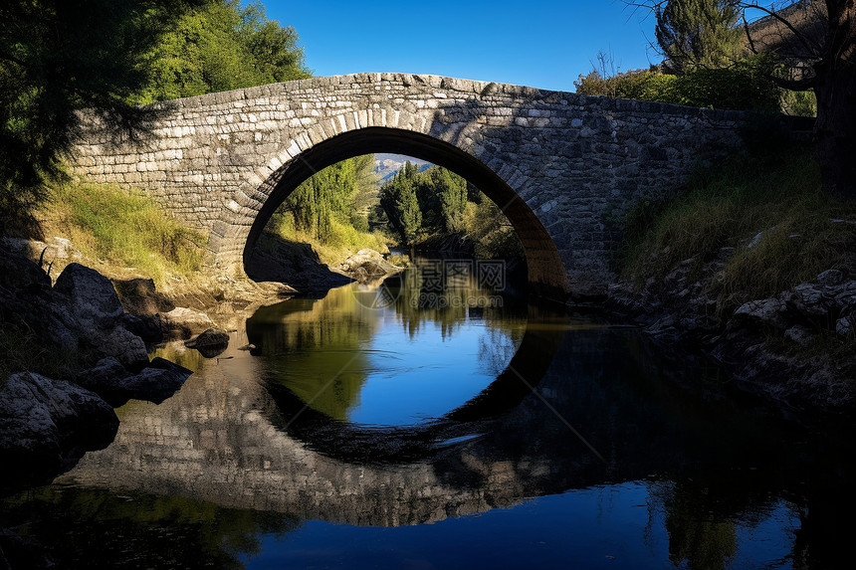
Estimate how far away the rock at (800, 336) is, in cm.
542.2
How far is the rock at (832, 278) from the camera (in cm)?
553.5
